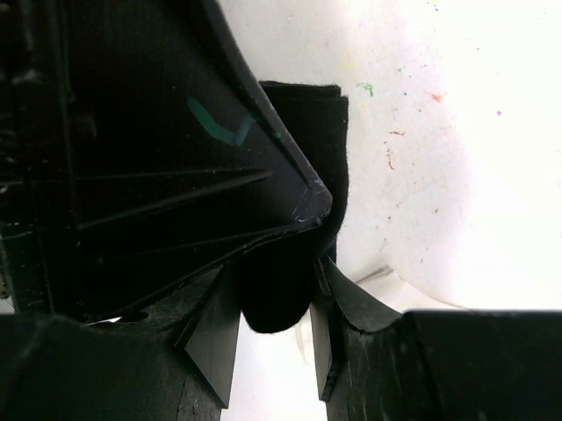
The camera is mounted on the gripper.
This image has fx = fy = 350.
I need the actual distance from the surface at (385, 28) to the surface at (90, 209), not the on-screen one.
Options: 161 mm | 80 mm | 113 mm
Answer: 161 mm
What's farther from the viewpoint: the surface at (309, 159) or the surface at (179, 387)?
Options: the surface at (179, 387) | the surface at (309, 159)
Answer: the surface at (309, 159)
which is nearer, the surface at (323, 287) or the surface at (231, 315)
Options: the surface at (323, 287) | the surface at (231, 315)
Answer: the surface at (323, 287)
